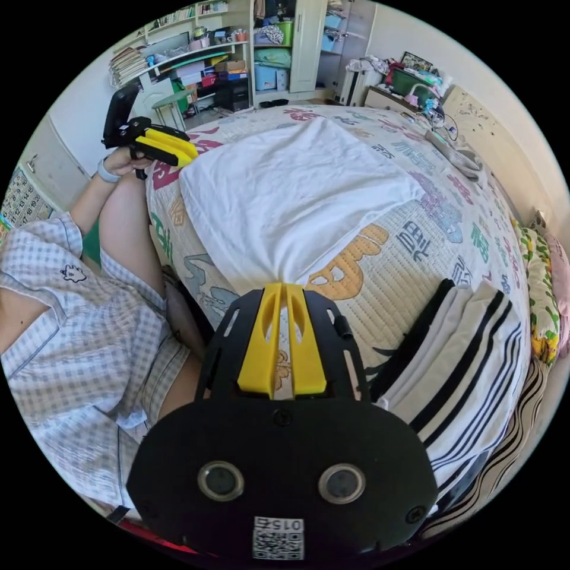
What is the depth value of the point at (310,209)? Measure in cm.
It's about 21.7 cm away.
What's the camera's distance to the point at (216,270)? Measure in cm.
It's about 21.0 cm away.
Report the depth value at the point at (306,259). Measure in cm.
Close to 19.9 cm.
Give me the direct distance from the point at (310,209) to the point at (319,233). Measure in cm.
roughly 4.0 cm
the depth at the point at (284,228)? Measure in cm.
Roughly 20.3 cm.
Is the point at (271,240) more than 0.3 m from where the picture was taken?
nope
